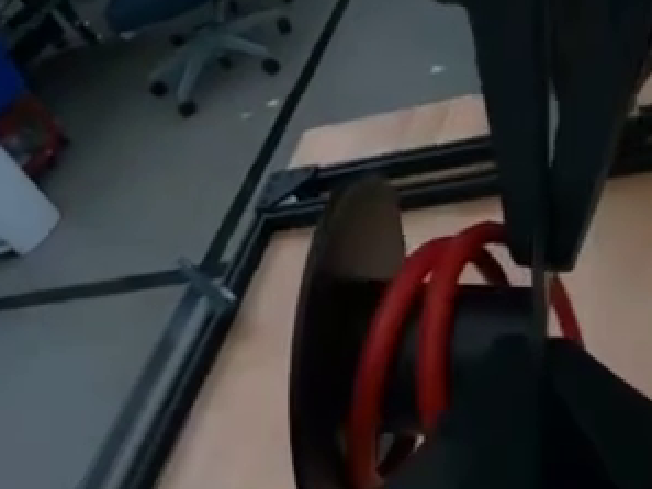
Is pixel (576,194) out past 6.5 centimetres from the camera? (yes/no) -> yes
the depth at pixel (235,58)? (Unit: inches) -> 133 inches
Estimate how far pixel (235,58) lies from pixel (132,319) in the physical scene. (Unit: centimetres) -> 158 centimetres
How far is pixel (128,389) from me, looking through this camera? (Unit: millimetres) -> 2009 millimetres
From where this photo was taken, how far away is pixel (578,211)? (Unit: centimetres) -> 11 centimetres
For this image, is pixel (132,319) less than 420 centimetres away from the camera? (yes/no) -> yes
